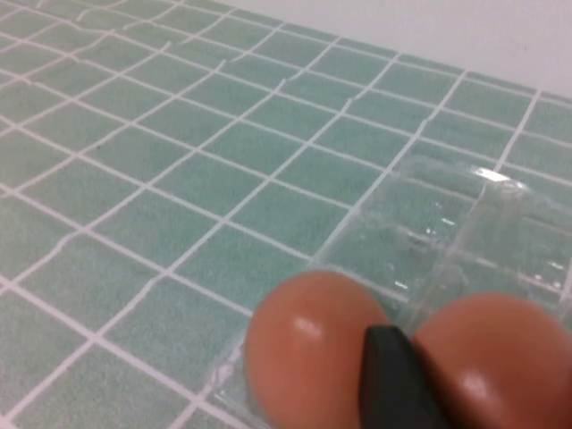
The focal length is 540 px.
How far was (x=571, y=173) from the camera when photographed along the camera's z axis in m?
0.282

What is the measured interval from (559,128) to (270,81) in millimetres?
174

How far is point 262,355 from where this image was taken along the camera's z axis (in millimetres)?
157

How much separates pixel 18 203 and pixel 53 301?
0.223 feet

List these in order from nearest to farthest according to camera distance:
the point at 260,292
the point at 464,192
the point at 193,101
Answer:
1. the point at 260,292
2. the point at 464,192
3. the point at 193,101

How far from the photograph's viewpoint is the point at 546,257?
9.29 inches

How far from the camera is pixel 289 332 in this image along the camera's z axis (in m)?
0.153

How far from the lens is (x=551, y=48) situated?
331 mm

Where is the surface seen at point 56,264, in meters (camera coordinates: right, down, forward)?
(-0.094, 0.016, 0.226)

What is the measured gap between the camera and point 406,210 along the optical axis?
0.257 metres

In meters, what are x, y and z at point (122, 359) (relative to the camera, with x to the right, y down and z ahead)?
(-0.057, 0.047, 0.193)

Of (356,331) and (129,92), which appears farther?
(129,92)

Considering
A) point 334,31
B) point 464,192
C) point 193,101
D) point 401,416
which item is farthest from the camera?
point 334,31

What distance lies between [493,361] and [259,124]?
0.233 meters

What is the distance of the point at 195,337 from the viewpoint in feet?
0.657

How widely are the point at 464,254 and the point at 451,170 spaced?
0.203ft

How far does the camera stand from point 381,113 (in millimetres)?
324

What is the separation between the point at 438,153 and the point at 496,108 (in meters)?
0.065

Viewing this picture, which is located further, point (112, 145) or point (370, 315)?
point (112, 145)

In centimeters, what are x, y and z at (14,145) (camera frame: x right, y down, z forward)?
(-14.3, -4.3, 29.0)

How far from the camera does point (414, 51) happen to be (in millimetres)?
383

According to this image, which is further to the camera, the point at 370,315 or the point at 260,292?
the point at 260,292

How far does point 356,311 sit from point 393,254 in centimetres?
8.6
